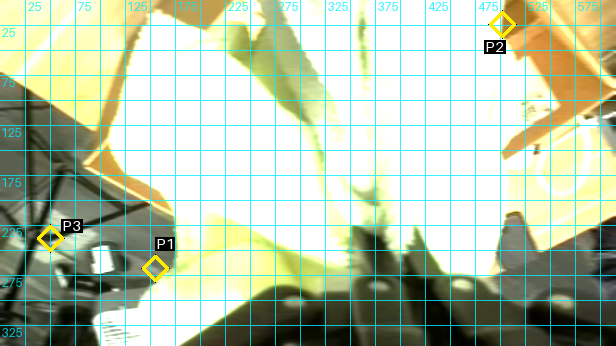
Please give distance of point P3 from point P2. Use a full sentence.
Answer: The distance of point P3 from point P2 is about 54.6 inches.
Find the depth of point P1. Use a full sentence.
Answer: Point P1 sits 94.5 inches from the camera.
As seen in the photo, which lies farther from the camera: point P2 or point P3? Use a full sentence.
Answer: Between point P2 and point P3, the object deeper in the scene is point P3.
